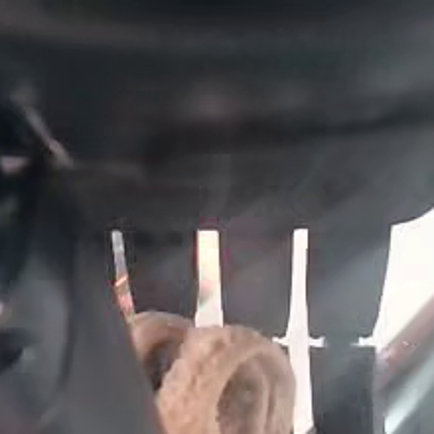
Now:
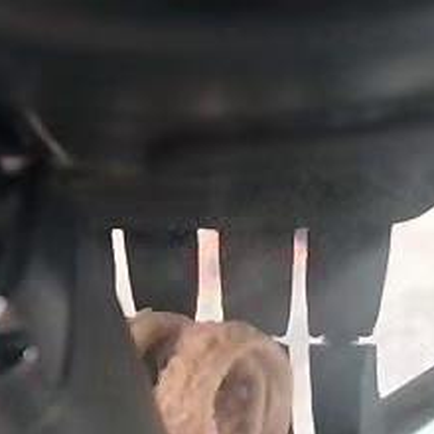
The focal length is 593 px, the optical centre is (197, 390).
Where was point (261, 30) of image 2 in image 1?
on the gripper
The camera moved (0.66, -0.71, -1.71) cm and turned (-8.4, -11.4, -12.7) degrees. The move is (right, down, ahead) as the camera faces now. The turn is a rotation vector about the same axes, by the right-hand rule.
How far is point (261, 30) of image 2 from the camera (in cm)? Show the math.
Same point in image 1: it moves with the camera, so can't triangulate
Estimated depth ≈ 4.6 cm
